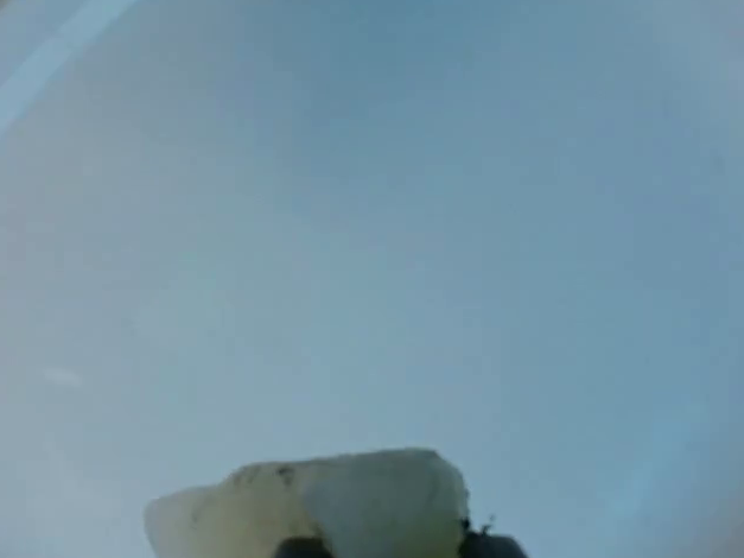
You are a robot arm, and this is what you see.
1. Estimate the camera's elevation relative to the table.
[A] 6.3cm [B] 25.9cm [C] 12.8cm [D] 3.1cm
[B] 25.9cm
